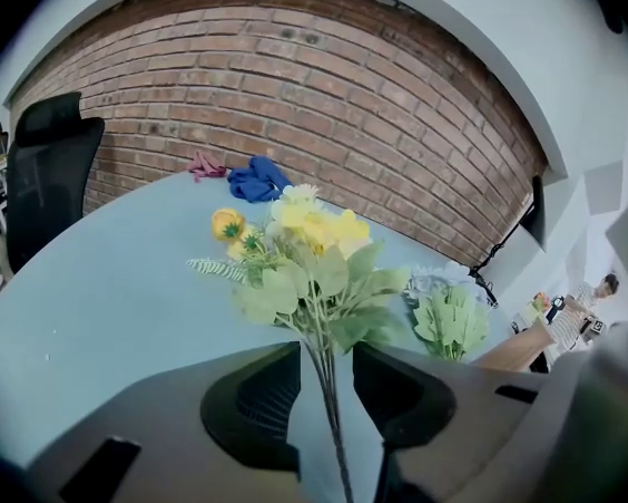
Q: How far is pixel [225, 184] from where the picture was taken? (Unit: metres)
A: 0.374
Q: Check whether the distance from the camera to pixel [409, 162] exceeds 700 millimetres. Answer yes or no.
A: no
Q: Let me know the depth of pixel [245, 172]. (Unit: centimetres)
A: 37.0
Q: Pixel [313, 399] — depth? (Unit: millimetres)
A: 115
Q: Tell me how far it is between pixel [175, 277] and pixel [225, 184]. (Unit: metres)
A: 0.297
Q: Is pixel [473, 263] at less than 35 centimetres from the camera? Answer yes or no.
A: no
